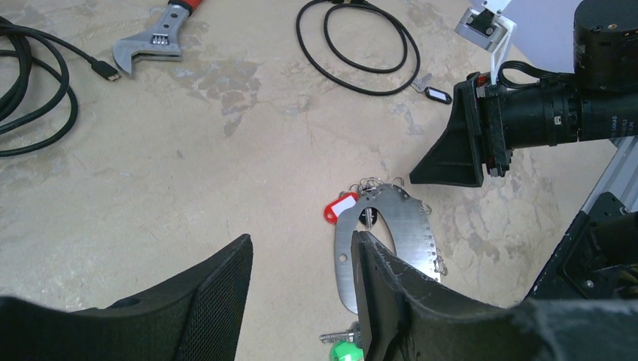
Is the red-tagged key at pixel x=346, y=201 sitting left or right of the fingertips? Right.
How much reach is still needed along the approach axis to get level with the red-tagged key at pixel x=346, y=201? 15 cm.
